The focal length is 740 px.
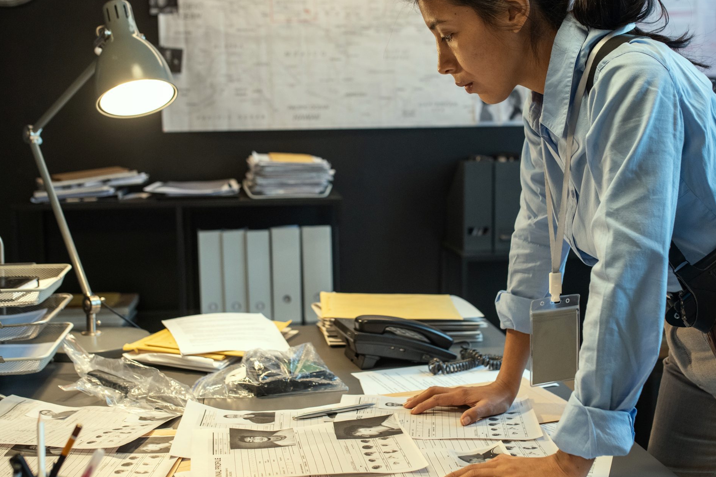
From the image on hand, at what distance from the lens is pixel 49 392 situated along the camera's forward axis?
1250 millimetres

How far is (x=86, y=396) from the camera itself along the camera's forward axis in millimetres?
1224

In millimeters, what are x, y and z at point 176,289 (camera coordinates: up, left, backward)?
(-222, 801, -3296)

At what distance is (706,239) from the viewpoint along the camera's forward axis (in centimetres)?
92

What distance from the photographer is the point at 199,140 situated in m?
3.20

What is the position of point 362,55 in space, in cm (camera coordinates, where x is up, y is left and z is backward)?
(79, -2, -318)

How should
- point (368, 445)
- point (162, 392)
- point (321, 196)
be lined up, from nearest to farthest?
point (368, 445) → point (162, 392) → point (321, 196)

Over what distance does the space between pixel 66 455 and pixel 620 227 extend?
592 millimetres

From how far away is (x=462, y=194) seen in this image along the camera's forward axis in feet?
9.96

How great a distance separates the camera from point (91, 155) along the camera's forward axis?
317 cm

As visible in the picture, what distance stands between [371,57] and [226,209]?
36.1 inches

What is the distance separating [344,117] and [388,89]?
0.23m

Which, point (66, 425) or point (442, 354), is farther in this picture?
point (442, 354)

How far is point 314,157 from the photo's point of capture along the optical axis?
309cm

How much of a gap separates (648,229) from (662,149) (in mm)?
90

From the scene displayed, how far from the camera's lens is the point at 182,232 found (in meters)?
3.02

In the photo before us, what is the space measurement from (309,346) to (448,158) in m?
2.07

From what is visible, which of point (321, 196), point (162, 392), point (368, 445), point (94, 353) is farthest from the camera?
point (321, 196)

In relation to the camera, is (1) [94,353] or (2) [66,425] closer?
(2) [66,425]

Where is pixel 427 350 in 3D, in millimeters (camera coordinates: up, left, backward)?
(-205, -128, -1364)

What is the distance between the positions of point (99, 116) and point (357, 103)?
3.60 feet

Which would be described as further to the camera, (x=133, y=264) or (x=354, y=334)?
(x=133, y=264)

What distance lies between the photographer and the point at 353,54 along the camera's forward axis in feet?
10.4
